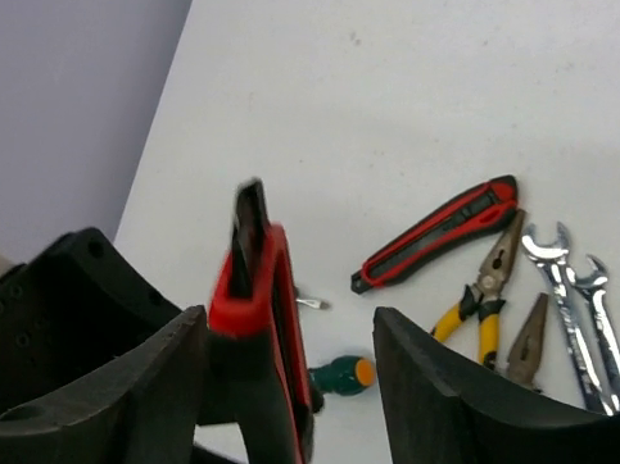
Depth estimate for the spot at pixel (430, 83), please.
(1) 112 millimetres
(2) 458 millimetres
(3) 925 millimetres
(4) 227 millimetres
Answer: 2
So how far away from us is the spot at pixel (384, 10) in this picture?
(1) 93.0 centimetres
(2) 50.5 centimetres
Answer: 2
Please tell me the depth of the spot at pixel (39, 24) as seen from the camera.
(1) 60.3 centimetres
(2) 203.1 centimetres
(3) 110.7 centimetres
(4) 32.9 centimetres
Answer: 1
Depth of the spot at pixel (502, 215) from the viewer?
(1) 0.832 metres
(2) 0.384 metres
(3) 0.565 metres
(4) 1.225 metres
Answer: 2
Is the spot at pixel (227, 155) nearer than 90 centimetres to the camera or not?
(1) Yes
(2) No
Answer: 1
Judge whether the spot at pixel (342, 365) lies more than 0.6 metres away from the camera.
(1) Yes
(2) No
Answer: 2
